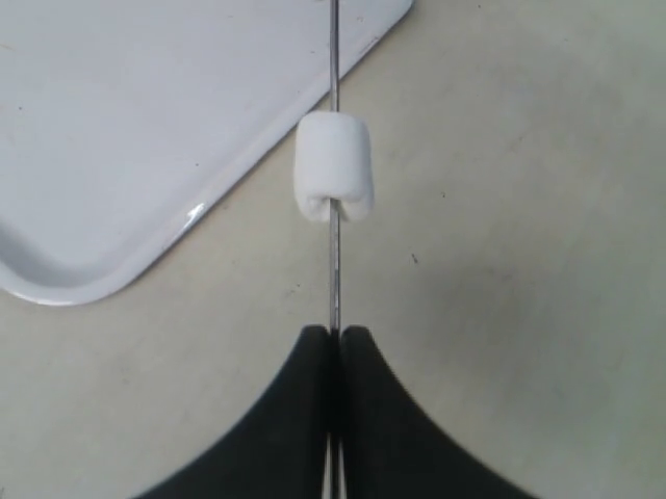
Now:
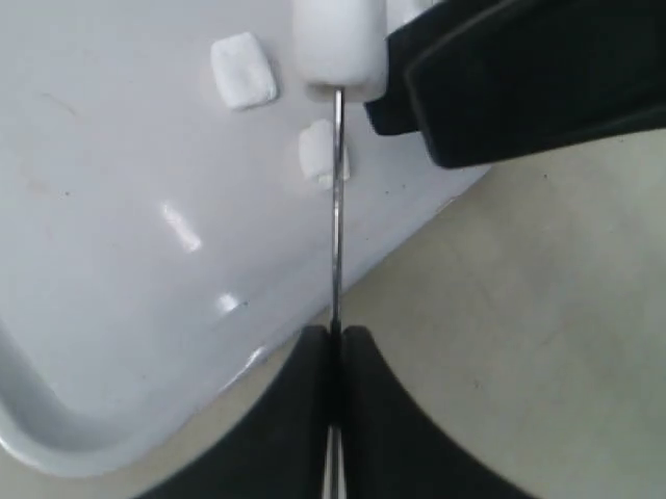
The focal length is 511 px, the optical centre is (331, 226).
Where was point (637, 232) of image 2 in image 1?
[598, 33]
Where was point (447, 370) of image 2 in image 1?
[409, 186]
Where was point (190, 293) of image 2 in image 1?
[143, 163]
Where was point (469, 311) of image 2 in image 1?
[421, 134]
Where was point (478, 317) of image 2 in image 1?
[431, 137]
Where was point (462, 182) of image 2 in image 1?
[385, 20]
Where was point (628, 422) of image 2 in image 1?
[623, 201]
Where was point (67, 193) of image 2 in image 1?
[17, 106]
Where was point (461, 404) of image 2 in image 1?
[429, 212]
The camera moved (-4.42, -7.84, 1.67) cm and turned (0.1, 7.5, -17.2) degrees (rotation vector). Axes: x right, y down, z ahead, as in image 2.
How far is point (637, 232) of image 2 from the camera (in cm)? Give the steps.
In image 1: (598, 33)
Lens distortion: small
Corrected for the turn = (598, 33) rotated by (-0.1, -7.5, 17.2) degrees = (560, 118)
Disparity in y = 118 - 232 = -114 px
Pixels from centre = 118 - 226 = -108 px
Depth = (focal length · move down - pixels from centre · move ahead) / disparity = (511 · (-7.84) - (-108) · 1.67) / (-114) = (-4006.24 - (-180.36)) / (-114) = -3825.88 / (-114) = 33.6 cm
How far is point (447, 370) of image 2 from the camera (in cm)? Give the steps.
In image 1: (409, 186)
Lens distortion: small
Corrected for the turn = (409, 186) rotated by (-0.1, -7.5, 17.2) degrees = (351, 202)
Disparity in y = 202 - 370 = -168 px
Pixels from centre = 202 - 226 = -24 px
Depth = (focal length · move down - pixels from centre · move ahead) / disparity = (511 · (-7.84) - (-24) · 1.67) / (-168) = (-4006.24 - (-40.08)) / (-168) = -3966.16 / (-168) = 23.6 cm
